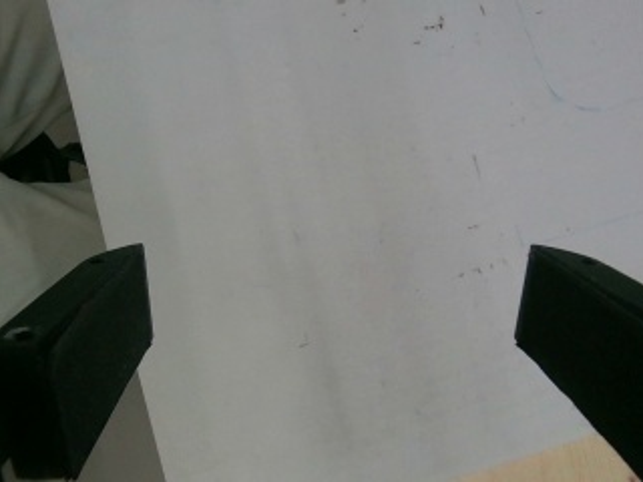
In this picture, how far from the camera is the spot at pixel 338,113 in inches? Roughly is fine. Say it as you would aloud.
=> Eleven inches
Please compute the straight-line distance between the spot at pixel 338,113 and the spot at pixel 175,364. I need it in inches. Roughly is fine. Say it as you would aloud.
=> Seven inches
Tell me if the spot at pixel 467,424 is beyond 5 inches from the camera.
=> Yes
